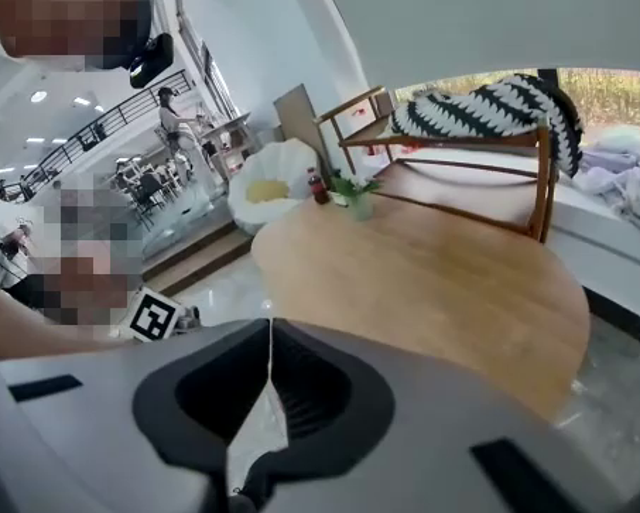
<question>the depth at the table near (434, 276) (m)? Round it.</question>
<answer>0.45 m.</answer>
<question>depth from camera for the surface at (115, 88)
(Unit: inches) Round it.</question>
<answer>127 in from the camera.</answer>
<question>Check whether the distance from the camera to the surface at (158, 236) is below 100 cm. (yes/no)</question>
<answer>no</answer>
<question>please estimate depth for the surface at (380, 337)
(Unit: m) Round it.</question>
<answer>Around 0.39 m.</answer>
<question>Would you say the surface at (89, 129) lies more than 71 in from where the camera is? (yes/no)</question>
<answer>yes</answer>
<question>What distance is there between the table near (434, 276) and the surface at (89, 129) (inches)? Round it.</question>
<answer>About 355 in apart.</answer>
